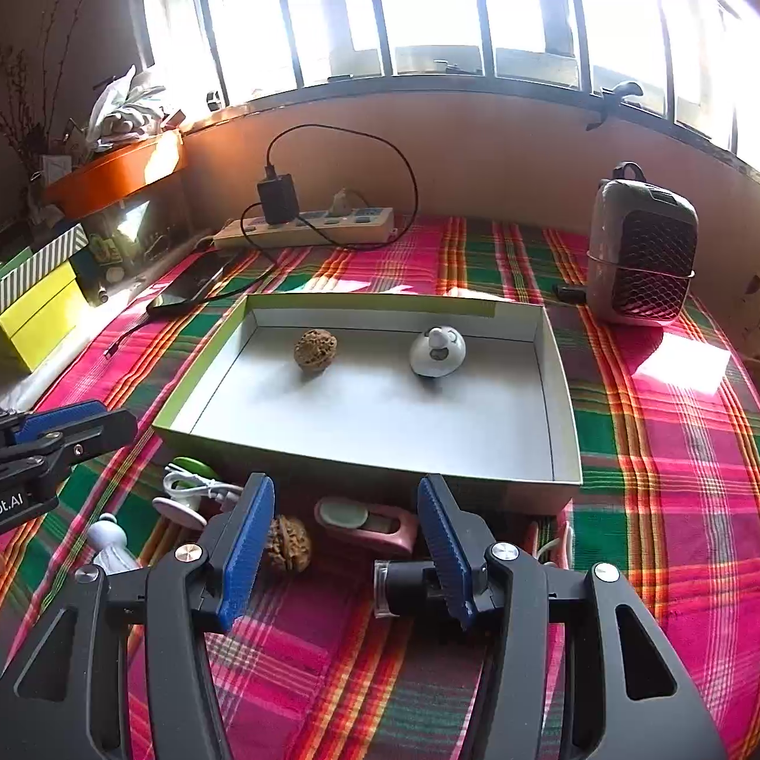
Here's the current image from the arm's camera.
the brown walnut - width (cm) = 3
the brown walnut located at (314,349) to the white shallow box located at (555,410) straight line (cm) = 16
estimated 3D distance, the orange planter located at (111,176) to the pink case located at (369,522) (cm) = 56
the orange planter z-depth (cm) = 38
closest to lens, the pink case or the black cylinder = black cylinder
